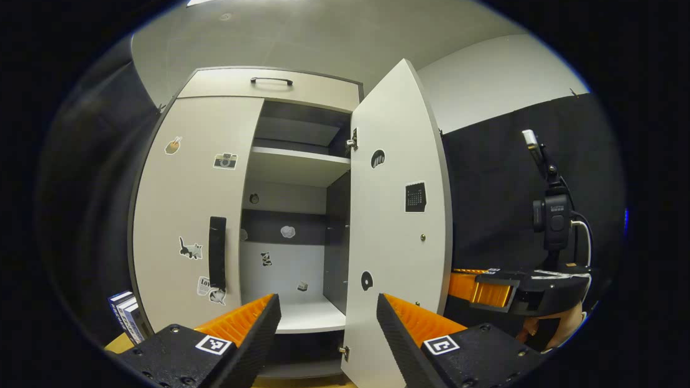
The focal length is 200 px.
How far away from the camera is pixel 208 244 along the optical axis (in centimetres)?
29.1

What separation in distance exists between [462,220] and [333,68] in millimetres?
1854

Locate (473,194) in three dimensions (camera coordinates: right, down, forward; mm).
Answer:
(739, -13, 967)

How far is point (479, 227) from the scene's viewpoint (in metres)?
0.888

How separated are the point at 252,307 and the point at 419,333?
109 mm

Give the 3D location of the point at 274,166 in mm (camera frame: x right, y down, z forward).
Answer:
(-186, -86, 501)

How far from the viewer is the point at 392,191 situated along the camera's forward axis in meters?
0.292

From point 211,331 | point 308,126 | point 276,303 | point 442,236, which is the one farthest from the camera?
point 308,126

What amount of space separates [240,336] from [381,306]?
0.105 metres

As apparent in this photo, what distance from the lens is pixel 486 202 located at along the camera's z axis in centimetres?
88.3

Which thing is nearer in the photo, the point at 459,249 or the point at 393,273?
the point at 393,273

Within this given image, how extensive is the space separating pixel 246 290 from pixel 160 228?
431 mm

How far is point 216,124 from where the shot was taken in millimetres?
350

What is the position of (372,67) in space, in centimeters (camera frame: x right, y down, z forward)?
(29.9, -142.6, 158.4)

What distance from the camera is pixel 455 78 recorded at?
1160 mm

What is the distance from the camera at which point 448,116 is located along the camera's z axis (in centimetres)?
124.4

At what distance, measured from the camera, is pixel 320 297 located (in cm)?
59.9

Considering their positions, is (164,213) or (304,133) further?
(304,133)

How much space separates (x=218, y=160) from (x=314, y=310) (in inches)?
19.83

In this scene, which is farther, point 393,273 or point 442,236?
point 393,273

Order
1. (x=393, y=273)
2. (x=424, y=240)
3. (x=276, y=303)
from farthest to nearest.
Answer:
(x=393, y=273) > (x=424, y=240) > (x=276, y=303)

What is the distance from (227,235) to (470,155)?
1.262 metres

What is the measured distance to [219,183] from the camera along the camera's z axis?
32.7 cm
